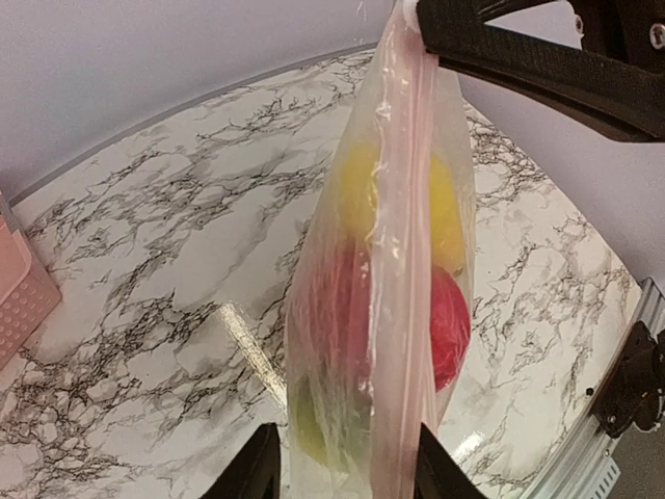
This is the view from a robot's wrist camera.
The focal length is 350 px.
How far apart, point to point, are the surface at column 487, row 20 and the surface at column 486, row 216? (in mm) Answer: 435 millimetres
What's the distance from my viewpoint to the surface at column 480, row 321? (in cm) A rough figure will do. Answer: 39 centimetres
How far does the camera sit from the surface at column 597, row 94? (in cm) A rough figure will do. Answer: 6 centimetres
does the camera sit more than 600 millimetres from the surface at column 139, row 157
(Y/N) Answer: N
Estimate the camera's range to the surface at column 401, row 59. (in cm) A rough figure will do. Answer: 8 centimetres
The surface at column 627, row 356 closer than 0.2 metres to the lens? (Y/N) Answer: N
